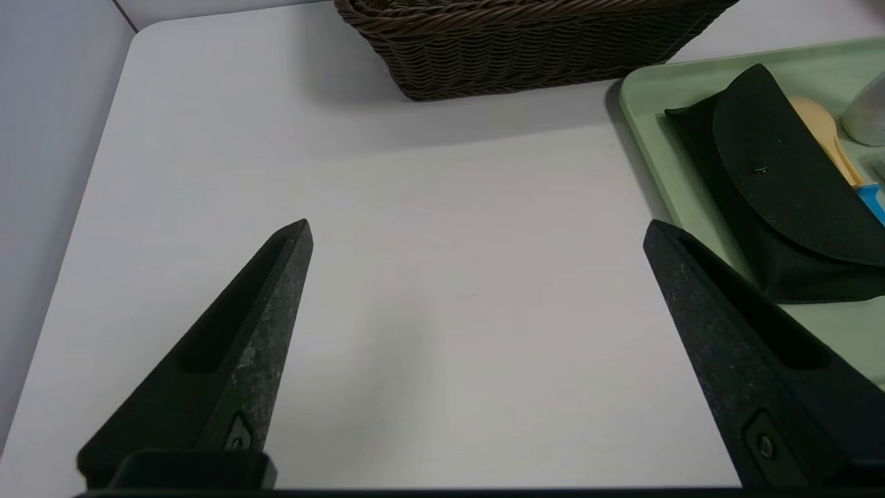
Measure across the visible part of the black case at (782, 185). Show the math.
True span ≈ 15.9 cm
Endpoints: (728, 85), (846, 301)
Span in the image = √((846 − 728)² + (301 − 85)²) = 246 px
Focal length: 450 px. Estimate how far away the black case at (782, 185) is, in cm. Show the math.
Distance = focal length × true span ÷ span in the image = 450 × 15.9 ÷ 246 = 29.1 cm
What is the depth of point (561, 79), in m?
0.363
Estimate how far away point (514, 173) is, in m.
0.333
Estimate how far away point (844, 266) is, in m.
0.252
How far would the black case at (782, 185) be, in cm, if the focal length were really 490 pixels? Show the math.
Distance = focal length × true span ÷ span in the image = 490 × 15.9 ÷ 246 = 31.7 cm
